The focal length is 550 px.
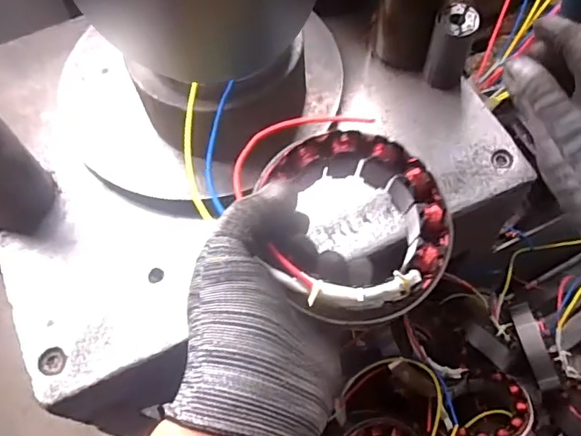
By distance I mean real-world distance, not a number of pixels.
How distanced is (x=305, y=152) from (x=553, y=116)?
16.0 centimetres

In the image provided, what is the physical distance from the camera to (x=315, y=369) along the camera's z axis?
0.259 m

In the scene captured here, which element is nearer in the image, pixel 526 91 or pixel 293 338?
pixel 293 338

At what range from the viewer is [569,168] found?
0.337m

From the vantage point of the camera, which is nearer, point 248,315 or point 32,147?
point 248,315

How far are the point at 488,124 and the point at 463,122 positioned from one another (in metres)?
0.023

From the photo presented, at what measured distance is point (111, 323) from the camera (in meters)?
0.446

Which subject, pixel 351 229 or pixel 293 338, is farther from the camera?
pixel 351 229

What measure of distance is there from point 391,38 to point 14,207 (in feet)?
1.231

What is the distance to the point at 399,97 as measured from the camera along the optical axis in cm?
53.6

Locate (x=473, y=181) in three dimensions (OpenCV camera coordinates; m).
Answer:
(0.166, -0.033, 0.490)

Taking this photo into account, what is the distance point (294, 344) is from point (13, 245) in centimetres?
33.8

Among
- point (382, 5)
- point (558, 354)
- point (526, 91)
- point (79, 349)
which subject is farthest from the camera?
point (558, 354)

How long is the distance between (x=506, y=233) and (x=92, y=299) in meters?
0.481

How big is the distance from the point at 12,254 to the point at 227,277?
12.11 inches

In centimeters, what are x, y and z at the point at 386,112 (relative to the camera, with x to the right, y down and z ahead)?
(9.3, -10.1, 52.5)

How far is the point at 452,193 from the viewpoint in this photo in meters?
0.484

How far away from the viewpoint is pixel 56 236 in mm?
490

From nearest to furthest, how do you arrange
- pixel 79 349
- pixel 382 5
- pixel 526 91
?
1. pixel 526 91
2. pixel 79 349
3. pixel 382 5

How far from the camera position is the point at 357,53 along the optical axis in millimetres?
556

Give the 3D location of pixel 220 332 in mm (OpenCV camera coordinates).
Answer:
(-32, 52, 247)

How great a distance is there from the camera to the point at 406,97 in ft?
1.754

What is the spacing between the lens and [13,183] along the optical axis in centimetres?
46.1
